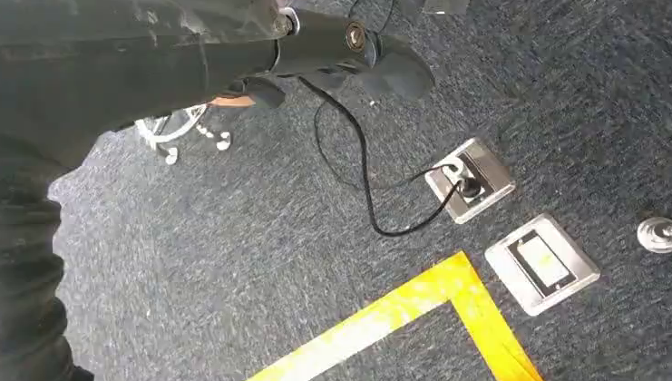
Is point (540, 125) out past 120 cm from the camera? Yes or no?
No
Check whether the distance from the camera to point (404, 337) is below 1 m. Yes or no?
Yes
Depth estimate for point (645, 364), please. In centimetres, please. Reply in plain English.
The z-distance from the camera to point (645, 364) is 50.6 cm.
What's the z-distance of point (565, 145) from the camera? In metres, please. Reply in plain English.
Point (565, 145) sits 0.625 m from the camera.
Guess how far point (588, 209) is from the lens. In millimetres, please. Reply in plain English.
In this image, the depth of point (588, 209) is roughly 586 mm.
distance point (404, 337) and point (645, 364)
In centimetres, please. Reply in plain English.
The direct distance between point (404, 337) and point (645, 364) works out to 33.7 cm.
